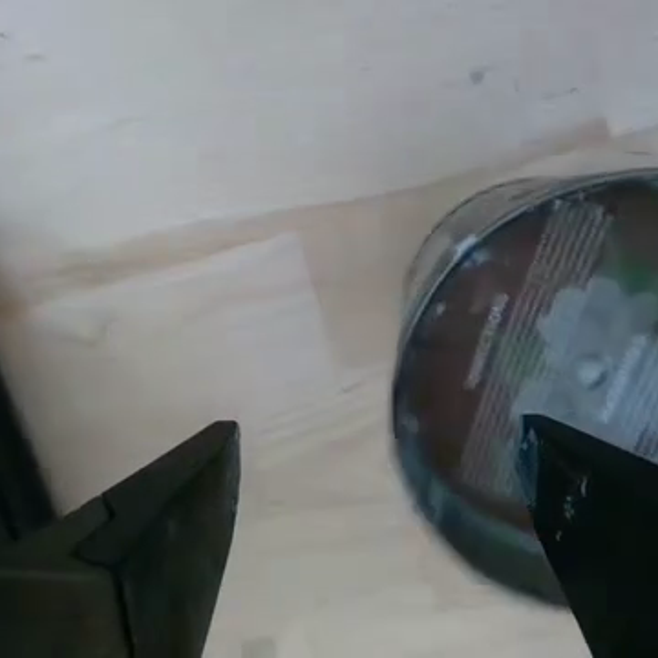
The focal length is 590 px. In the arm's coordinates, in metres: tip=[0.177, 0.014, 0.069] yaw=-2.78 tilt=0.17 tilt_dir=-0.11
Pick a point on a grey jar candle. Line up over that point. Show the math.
Grey jar candle: pixel (644, 357)
Where the gripper would land: (390, 326)
Offset right in the image ≈ 0.047 m
Offset up in the image ≈ 0.016 m, ignoring height (the point only appears below the landing spot because of the viewpoint)
Image right, in the arm's axes = (cos(yaw), sin(yaw)) = (cos(-2.78), sin(-2.78)) = (-0.935, -0.354)
Image up, in the arm's axes = (-sin(yaw), cos(yaw)) = (0.354, -0.935)
Move = offset right × image right + offset up × image up = 0.047 × (-0.935, -0.354) + 0.016 × (0.354, -0.935) = (-0.038, -0.032) m
Target = tip + move = (0.177, 0.014) + (-0.038, -0.032) = (0.139, -0.018) m
Distance to move = √((-0.038)² + (-0.032)²) = 0.050 m
Lined up already (within 0.02 m)? 0.050 ≥ 0.02, so no
